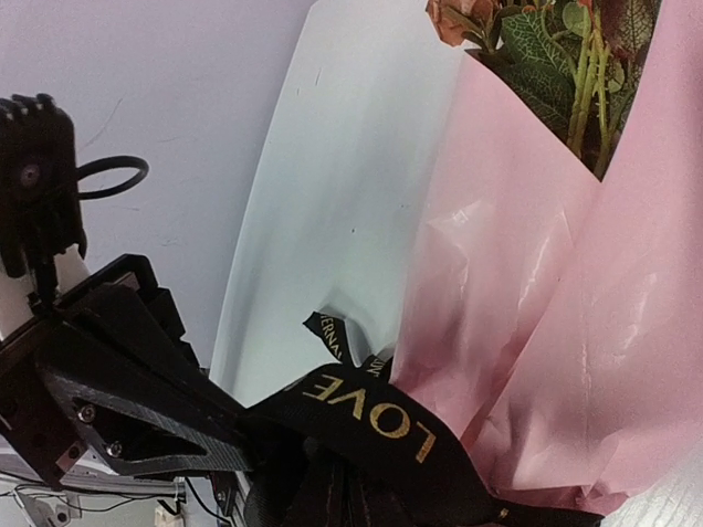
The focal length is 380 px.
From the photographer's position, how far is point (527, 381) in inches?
3.67

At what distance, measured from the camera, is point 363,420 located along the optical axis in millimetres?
84

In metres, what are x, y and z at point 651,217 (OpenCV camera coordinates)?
(0.068, -0.010, 0.067)

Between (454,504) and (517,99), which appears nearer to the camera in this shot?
(454,504)

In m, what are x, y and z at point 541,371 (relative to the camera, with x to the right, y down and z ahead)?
(0.050, 0.029, 0.090)

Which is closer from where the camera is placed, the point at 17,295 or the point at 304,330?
the point at 17,295

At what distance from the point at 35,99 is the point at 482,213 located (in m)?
0.148

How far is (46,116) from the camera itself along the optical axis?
8.1 cm

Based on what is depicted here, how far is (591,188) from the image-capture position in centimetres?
9.0

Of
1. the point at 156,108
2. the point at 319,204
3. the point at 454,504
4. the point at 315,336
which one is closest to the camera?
the point at 454,504

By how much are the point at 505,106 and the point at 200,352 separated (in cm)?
64.6

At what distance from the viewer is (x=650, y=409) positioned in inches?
2.63

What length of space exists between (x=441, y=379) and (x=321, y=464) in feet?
0.256

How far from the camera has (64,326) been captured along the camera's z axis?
4.04 inches

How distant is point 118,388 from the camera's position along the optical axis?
0.093 meters

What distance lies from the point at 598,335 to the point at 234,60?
0.651m

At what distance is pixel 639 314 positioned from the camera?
0.226 feet
